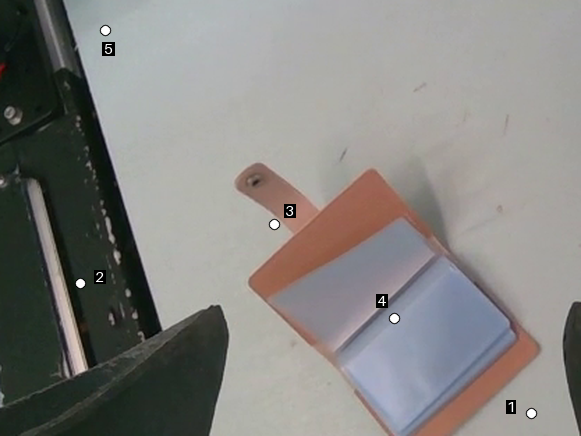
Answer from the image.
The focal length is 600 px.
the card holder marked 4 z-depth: 366 millimetres
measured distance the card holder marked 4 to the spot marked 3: 114 millimetres
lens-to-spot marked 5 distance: 542 millimetres
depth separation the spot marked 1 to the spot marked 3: 99 millimetres
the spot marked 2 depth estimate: 478 millimetres
